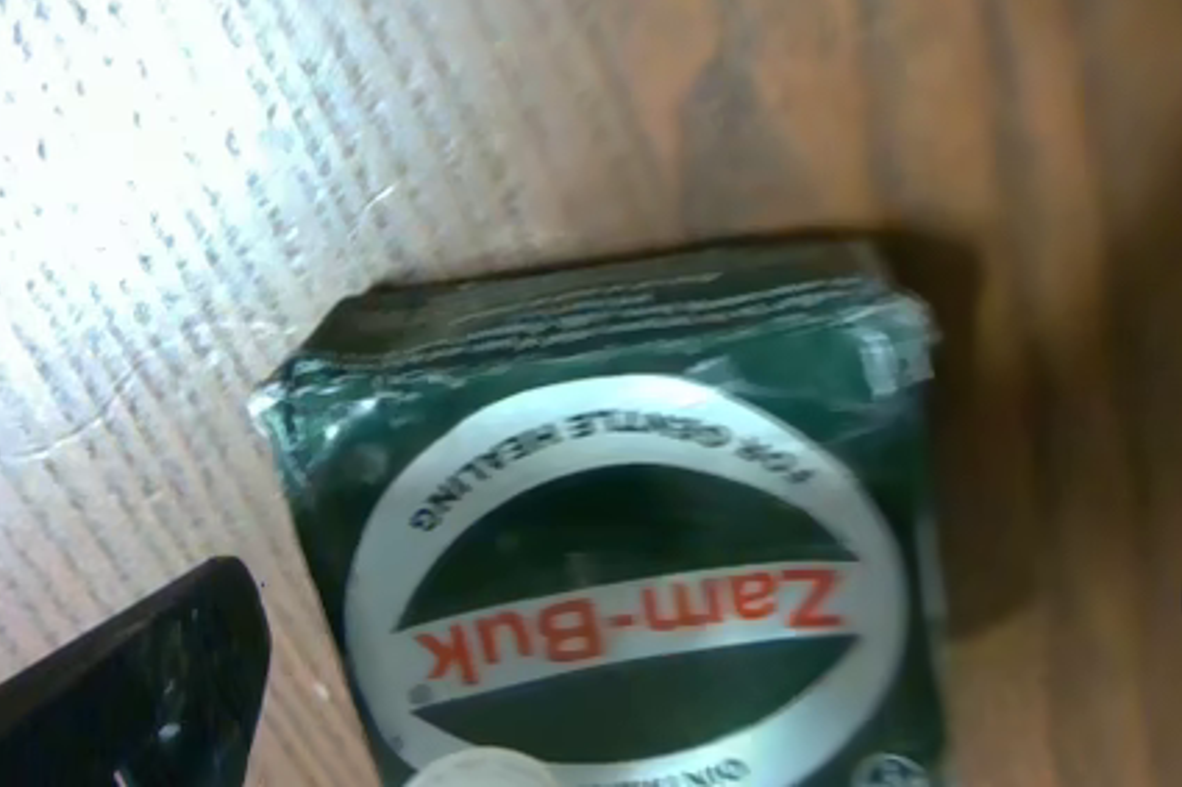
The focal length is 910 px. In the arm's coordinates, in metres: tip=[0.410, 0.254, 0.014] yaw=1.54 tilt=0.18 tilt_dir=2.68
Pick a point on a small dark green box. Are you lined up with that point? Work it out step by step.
Small dark green box: at (624, 513)
Where the gripper would land: (696, 614)
Gap right in the image ≈ -0.007 m
Gap up in the image ≈ 0.013 m
Image right, in the arm's axes = (cos(yaw), sin(yaw)) = (cos(1.54), sin(1.54)) = (0.031, 1.000)
Image up, in the arm's axes = (-sin(yaw), cos(yaw)) = (-1.000, 0.031)
Move = gap right × image right + gap up × image up = -0.007 × (0.031, 1.000) + 0.013 × (-1.000, 0.031) = (-0.013, -0.007) m
Target = tip + move = (0.410, 0.254) + (-0.013, -0.007) = (0.397, 0.247) m
Distance to move = √((-0.013)² + (-0.007)²) = 0.015 m
Lined up (within 0.02 m)? 0.015 < 0.02, so yes
